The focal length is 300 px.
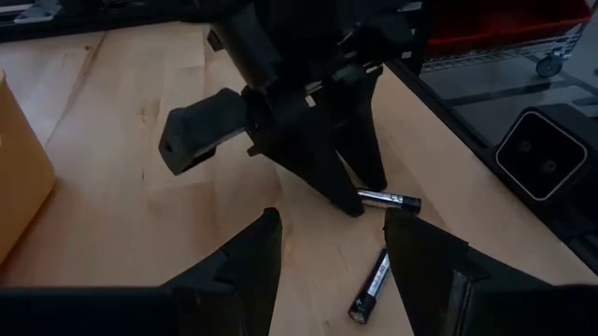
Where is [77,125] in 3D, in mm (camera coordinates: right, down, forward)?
(-207, -42, 276)

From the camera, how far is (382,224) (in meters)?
0.19

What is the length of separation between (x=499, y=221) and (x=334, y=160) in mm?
111

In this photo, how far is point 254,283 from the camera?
7.0 cm

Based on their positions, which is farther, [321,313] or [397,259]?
[321,313]

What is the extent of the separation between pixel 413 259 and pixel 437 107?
9.11 inches

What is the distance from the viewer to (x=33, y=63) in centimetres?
37.3

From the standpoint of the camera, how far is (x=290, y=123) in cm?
16.4

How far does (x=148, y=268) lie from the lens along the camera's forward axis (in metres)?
0.17

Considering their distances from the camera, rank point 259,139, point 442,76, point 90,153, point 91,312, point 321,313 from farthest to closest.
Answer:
point 442,76 → point 90,153 → point 259,139 → point 321,313 → point 91,312

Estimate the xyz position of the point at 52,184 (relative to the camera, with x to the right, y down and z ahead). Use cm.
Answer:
(-17.9, 1.0, 21.6)

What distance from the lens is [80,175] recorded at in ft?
0.75

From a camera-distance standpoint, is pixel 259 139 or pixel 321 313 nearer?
pixel 321 313

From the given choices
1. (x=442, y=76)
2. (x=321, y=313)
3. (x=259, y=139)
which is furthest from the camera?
(x=442, y=76)

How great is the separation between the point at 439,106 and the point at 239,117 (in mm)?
210

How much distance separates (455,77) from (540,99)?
1.535 ft

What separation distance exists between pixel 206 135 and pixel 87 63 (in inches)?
13.51

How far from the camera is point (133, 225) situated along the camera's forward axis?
0.20 meters

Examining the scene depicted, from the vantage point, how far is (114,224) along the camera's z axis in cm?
19.6

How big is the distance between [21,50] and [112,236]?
0.39 meters

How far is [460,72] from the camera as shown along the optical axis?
1.93 m

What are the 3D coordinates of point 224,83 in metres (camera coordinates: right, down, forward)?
(-0.081, -0.093, 0.321)

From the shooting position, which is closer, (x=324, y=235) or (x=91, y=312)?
(x=91, y=312)
